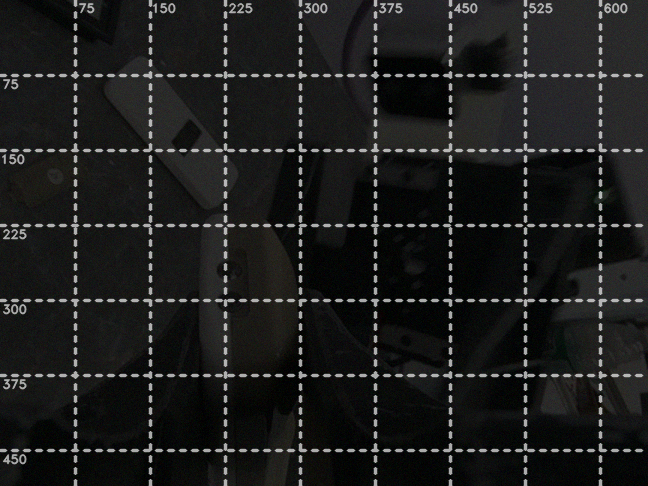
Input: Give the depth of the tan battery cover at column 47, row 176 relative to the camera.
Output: approximately 35.4 centimetres
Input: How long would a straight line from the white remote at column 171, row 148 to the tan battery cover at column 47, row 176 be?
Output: approximately 10.7 centimetres
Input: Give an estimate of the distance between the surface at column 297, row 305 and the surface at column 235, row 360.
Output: approximately 2.9 centimetres
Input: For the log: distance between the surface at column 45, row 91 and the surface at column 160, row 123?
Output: approximately 9.1 centimetres
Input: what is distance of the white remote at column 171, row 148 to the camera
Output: approximately 43.5 centimetres
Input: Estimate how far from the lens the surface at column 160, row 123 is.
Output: approximately 43.1 centimetres
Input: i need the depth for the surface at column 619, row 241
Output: approximately 30.1 centimetres
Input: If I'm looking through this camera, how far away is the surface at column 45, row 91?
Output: approximately 37.0 centimetres
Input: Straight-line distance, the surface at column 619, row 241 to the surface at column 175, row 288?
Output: approximately 29.6 centimetres
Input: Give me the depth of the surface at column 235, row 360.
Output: approximately 10.4 centimetres
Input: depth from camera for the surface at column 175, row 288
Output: approximately 42.2 centimetres
